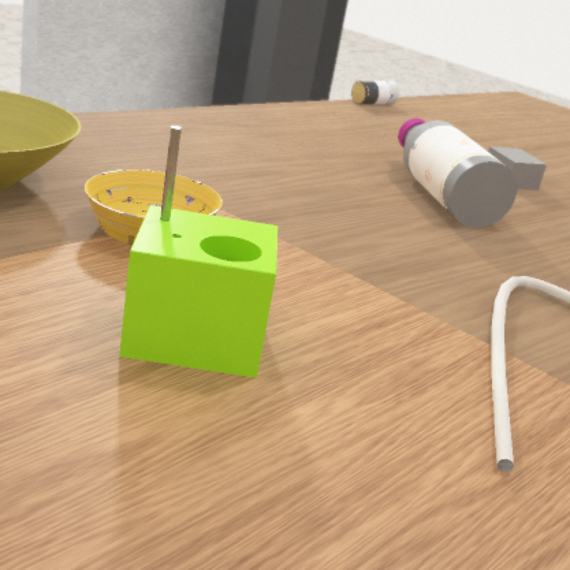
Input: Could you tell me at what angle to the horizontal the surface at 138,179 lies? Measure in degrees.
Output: 65°
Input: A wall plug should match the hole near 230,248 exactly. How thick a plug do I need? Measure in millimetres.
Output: 29 millimeters
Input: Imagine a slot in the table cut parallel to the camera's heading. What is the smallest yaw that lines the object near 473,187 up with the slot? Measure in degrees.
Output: 17°
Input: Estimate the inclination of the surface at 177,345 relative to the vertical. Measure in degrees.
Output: 0°
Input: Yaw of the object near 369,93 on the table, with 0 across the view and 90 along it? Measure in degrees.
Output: 34°
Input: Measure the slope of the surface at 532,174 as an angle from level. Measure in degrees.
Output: 90°
